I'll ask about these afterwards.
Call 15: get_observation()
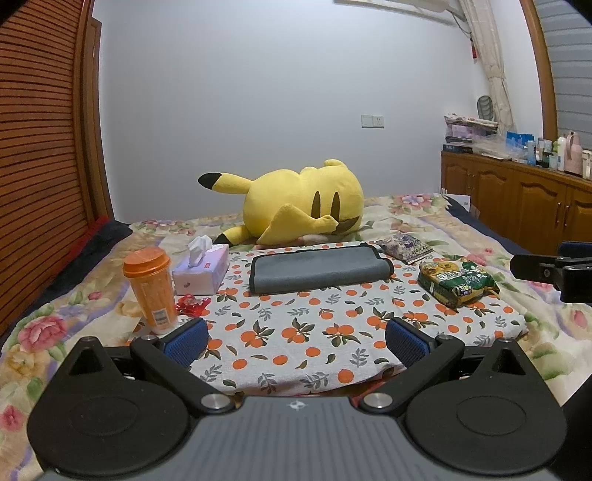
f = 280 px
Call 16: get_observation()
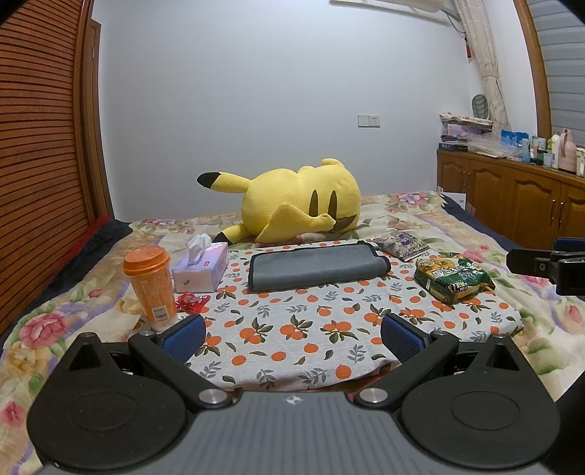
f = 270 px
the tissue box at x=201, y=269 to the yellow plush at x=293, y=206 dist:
1 foot.
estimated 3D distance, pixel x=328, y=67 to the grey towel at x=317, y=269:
6 feet.
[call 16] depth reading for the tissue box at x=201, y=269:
2 feet.
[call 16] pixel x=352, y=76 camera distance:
5 feet.
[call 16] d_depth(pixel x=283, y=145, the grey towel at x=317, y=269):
4 feet.
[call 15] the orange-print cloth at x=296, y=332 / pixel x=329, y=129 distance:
6 feet.
